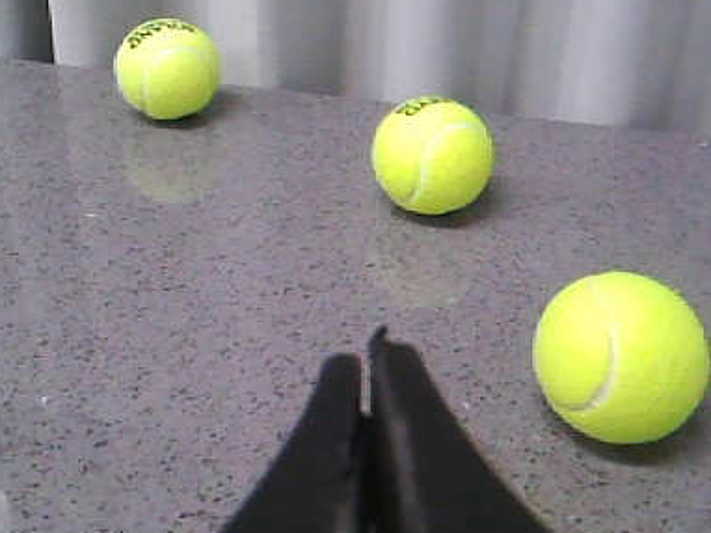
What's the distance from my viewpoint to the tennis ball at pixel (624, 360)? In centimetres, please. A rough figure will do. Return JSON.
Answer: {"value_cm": 34}
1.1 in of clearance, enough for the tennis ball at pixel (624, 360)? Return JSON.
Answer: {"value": false}
